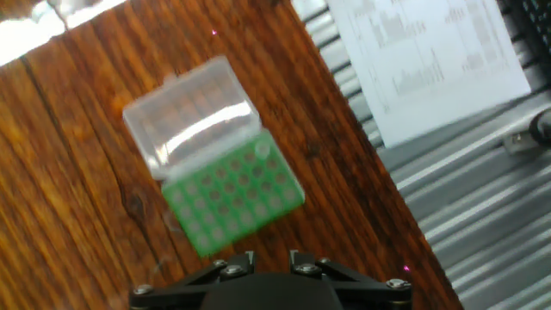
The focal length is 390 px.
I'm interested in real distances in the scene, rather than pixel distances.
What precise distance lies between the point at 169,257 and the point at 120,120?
194 mm

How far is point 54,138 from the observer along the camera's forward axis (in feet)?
1.677

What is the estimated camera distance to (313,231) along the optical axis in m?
0.530

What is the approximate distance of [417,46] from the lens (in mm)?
527

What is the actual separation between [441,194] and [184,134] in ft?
1.171

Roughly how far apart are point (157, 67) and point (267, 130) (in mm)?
167

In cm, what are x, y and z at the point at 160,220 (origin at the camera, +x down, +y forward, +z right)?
(9.2, 52.1, -15.7)

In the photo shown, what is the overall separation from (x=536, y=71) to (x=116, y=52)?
567 mm

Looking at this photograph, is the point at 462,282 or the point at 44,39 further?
the point at 462,282

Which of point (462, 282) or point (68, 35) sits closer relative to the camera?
point (68, 35)

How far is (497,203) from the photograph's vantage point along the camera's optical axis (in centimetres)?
54.2

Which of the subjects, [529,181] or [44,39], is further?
[529,181]

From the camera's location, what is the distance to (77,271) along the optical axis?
51.8 centimetres

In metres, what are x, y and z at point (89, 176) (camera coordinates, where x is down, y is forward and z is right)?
(0.032, 0.515, -0.248)

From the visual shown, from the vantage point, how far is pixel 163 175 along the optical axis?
1.666 feet

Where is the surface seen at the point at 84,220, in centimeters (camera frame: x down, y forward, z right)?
(9.2, 51.6, -25.5)

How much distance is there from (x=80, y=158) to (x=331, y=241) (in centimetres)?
35.2

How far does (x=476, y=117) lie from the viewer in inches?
21.10

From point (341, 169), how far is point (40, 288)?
0.432 metres

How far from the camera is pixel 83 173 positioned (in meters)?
0.514

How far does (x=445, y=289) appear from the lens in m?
0.541
